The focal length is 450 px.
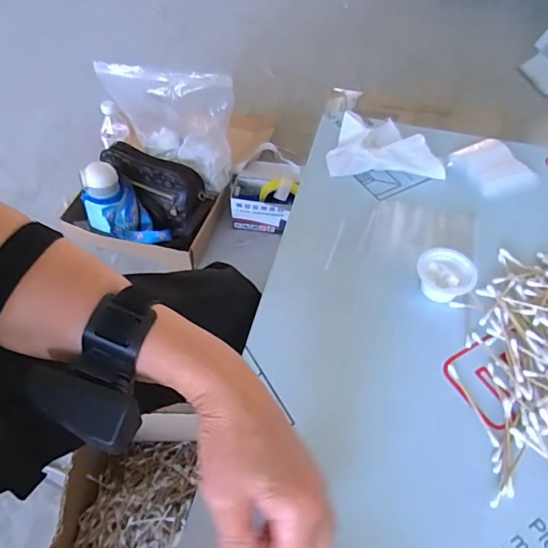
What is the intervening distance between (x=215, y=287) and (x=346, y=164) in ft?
0.764

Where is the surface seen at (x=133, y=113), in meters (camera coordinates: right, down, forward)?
(-0.305, -0.348, 0.985)

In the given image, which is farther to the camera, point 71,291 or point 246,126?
point 246,126

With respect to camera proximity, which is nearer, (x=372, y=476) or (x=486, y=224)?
(x=372, y=476)

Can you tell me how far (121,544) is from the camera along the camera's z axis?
0.631m

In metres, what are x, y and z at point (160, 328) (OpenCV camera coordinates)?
(-0.070, 0.033, 0.280)

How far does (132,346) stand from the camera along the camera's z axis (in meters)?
0.272

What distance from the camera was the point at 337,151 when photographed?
0.549m

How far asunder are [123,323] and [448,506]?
269 mm

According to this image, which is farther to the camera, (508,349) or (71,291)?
(508,349)

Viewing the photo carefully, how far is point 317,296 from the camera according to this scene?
0.454 m

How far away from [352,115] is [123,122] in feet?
2.376

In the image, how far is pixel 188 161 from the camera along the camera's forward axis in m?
1.032

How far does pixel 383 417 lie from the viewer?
380 mm

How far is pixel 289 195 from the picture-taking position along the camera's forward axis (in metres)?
1.053

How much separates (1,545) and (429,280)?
2.511 feet

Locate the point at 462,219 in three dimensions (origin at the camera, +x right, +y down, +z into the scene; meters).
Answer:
(0.208, -0.060, 0.503)

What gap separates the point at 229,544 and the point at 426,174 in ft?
1.458

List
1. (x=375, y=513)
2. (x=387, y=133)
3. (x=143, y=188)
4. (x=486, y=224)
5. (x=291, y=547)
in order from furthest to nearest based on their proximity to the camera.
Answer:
(x=143, y=188), (x=387, y=133), (x=486, y=224), (x=375, y=513), (x=291, y=547)

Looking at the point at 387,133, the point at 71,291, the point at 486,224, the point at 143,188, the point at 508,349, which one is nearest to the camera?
the point at 71,291

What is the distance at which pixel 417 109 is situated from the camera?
63.9 cm

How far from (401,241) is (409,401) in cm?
17.4

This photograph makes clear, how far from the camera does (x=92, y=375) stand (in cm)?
27.5
